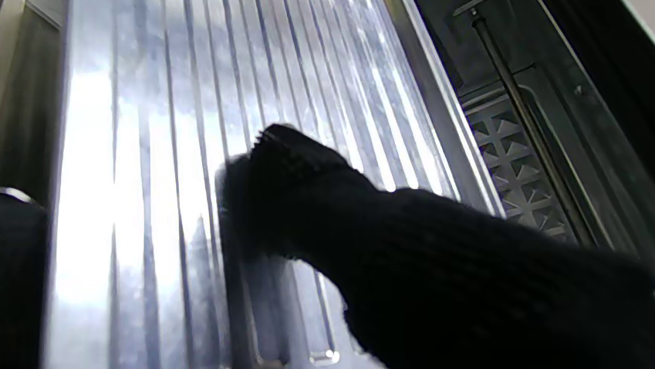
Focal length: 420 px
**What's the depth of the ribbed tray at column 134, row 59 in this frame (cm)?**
9.0 cm

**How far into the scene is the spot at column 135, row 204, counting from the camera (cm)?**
7.6 cm

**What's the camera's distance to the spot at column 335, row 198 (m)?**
0.074 m

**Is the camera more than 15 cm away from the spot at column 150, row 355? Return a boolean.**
false

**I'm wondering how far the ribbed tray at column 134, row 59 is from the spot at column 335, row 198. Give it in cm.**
5.6 cm

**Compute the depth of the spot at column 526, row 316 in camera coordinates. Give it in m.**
0.054 m

